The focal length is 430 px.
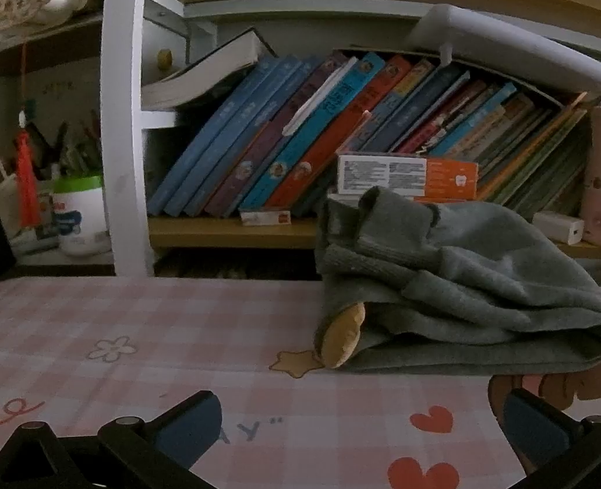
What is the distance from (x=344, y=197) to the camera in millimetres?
428

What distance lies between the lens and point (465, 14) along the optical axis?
1.067 ft

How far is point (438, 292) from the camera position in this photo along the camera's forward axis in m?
0.240

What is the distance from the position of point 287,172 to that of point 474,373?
31.0 centimetres

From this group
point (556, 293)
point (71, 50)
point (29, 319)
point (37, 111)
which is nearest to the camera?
point (556, 293)

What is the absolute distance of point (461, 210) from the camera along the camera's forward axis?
0.330 meters

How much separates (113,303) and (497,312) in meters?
0.322

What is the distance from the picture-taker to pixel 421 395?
0.238 m

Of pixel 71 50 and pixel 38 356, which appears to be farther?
pixel 71 50

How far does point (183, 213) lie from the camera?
52.2 centimetres

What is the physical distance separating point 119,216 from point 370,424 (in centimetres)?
33.1

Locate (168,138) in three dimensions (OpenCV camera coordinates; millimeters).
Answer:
(-172, -137, 533)

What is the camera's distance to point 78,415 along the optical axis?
0.220 meters

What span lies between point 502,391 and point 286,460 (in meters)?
0.139

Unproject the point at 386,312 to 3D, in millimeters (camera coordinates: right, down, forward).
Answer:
(51, 40, 252)

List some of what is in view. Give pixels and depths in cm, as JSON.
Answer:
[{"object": "pink checked mat", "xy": [72, 329], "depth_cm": 32.4}, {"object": "grey garment", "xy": [456, 288], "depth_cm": 24.2}]

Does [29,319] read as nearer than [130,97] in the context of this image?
Yes

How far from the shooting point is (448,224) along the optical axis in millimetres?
314
